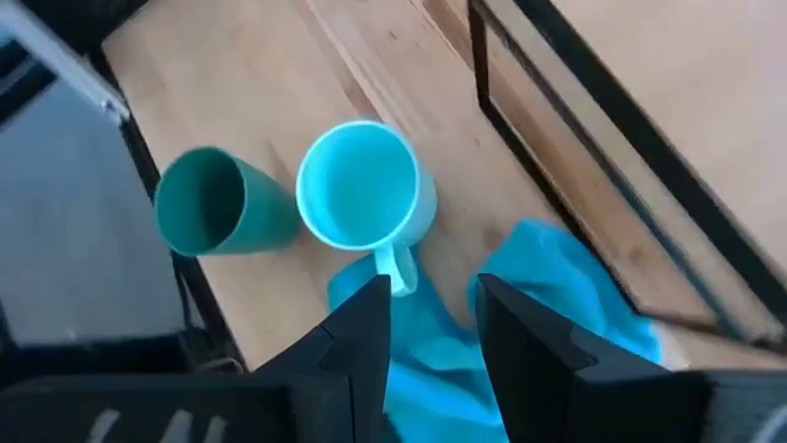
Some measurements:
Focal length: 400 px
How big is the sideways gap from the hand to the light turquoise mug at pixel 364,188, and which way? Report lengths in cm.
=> 4.3 to the left
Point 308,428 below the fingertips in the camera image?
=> yes
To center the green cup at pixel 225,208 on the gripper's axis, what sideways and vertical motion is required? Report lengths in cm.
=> 16.4 to the left, 5.4 down
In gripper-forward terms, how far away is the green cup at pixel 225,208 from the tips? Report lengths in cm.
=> 23.0
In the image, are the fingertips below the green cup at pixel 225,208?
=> yes
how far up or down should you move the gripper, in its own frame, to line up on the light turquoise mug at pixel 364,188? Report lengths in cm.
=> 3.8 down
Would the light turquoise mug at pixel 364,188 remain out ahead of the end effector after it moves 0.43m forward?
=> no
